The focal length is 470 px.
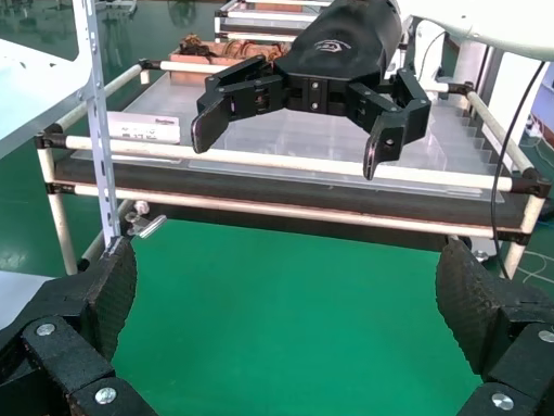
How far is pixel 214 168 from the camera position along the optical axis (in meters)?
1.10

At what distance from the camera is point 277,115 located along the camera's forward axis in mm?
1315

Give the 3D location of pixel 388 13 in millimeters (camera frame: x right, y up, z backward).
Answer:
(95, 166, -412)

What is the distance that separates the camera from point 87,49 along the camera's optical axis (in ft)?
1.89

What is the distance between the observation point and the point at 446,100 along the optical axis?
1.58 meters

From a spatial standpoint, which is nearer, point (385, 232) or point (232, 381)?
point (232, 381)

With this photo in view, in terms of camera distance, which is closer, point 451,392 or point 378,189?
point 451,392

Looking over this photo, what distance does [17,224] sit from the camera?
88.21 inches

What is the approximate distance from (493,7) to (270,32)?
1767 millimetres

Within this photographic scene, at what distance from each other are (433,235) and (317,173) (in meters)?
0.30

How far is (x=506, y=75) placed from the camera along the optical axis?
1.62 meters

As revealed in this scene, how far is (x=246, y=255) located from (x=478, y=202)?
546 mm

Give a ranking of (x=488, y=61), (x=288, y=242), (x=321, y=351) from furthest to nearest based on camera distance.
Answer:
(x=488, y=61), (x=288, y=242), (x=321, y=351)

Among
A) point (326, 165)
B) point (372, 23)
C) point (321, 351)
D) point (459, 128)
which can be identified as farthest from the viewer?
point (459, 128)

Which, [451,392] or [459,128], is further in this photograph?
[459,128]

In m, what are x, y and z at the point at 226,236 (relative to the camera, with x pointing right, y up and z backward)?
(-0.093, -0.052, -0.854)

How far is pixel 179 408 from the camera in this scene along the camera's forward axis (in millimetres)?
546

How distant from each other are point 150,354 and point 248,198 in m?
0.54

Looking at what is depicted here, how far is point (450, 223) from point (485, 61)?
95.3 centimetres

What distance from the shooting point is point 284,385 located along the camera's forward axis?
588 mm

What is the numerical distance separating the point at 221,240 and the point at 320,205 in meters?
0.30

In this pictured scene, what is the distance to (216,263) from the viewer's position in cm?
78.3

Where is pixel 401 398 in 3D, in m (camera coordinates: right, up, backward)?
(0.156, -0.238, -0.584)
